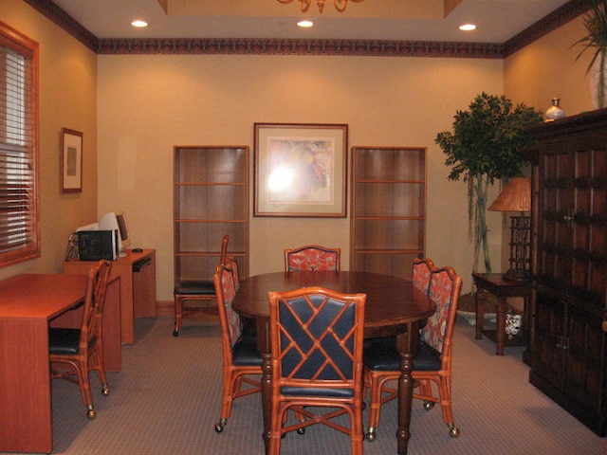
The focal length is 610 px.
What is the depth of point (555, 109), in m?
4.26
